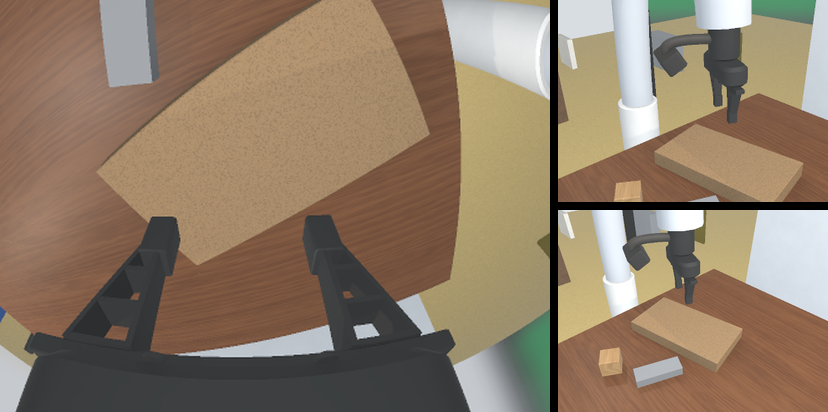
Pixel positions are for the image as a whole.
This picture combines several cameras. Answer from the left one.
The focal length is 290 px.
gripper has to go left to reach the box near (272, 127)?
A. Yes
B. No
B

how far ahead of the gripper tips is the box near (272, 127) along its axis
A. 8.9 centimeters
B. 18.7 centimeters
A

